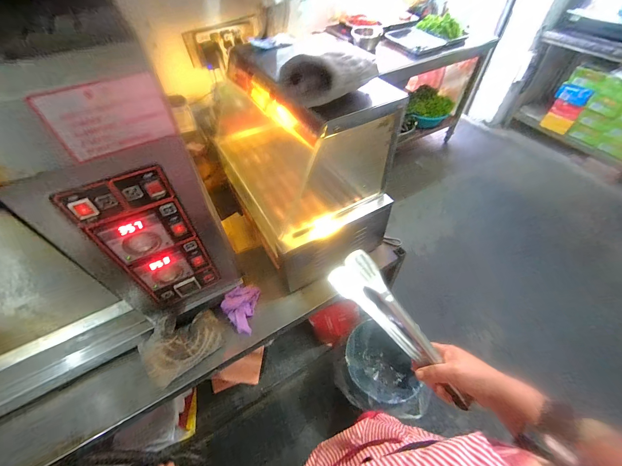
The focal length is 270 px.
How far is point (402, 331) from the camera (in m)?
0.423
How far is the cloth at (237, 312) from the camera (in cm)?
74.7
